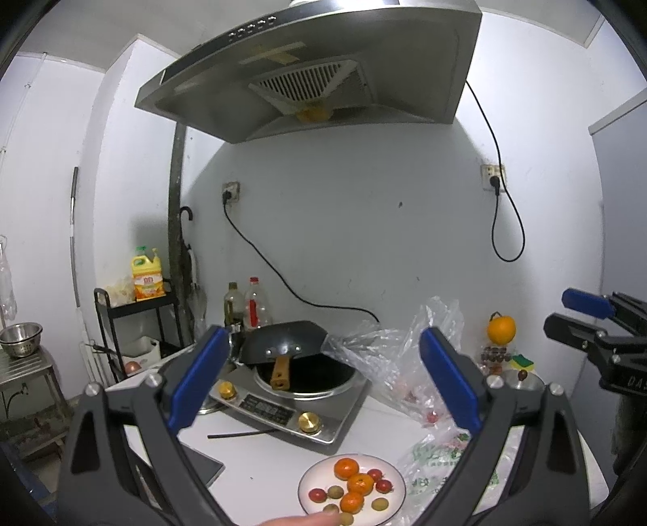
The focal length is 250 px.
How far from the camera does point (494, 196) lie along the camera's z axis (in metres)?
0.658

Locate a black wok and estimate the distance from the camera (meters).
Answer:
[283, 344], 0.624 meters

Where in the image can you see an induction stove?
[299, 409]

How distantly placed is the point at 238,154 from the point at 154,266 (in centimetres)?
61.7

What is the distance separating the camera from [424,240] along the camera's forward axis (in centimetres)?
75.3

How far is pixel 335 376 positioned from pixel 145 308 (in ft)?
2.633

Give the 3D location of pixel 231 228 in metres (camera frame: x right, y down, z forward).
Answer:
(-0.387, -0.140, 0.998)

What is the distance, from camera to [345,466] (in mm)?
320

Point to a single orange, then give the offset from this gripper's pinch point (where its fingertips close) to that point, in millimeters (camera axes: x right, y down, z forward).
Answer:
(502, 329), offset (523, 162, 433)

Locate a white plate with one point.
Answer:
[391,506]

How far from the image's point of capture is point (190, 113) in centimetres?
63.0

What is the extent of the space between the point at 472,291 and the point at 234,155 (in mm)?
1084

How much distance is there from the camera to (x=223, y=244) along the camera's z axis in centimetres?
101.7

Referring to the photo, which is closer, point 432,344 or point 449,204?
point 432,344

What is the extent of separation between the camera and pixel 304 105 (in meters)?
0.641

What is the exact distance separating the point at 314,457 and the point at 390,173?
2.722 feet

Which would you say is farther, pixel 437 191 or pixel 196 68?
pixel 437 191

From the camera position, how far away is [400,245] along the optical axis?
2.561 feet

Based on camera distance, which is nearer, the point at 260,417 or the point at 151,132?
the point at 260,417

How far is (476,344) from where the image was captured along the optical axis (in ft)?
2.306

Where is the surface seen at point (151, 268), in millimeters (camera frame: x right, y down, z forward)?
(-745, 29, 900)

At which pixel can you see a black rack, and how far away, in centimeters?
(136, 308), 76.3 centimeters

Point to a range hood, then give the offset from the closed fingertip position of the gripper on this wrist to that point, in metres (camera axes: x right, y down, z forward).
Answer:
(307, 73), offset (-0.040, -0.557, 0.414)
